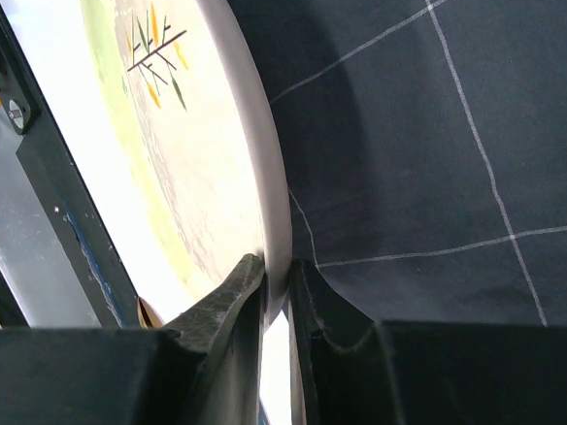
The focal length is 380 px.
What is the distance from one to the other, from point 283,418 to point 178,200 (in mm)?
186

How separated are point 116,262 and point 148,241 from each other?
8.5 centimetres

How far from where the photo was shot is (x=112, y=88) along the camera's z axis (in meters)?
0.254

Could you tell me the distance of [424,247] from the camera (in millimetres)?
162

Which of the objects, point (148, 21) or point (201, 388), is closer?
point (201, 388)

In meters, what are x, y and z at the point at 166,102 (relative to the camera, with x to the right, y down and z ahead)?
(-0.055, -0.052, 0.179)

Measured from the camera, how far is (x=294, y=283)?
0.112 meters

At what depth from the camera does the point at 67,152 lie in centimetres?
37.1

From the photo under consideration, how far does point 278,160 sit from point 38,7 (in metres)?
0.312

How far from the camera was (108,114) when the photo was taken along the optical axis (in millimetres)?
284

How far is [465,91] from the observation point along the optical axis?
0.439 ft

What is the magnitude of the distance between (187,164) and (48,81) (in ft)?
0.812

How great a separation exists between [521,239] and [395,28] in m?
0.091

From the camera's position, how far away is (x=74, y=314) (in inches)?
21.38

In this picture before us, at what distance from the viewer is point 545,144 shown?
0.124 metres

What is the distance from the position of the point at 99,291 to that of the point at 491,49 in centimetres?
44.9

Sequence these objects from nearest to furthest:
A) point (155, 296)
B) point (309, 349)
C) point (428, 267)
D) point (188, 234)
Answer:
point (309, 349) < point (428, 267) < point (188, 234) < point (155, 296)

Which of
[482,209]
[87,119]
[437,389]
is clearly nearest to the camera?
[437,389]

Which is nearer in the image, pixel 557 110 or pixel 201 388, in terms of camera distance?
pixel 201 388

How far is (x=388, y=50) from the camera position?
0.479 feet

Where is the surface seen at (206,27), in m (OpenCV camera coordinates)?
(-0.022, -0.054, 0.110)

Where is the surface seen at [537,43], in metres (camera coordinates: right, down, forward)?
(0.079, -0.053, 0.117)

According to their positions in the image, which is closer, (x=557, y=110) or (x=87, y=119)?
(x=557, y=110)
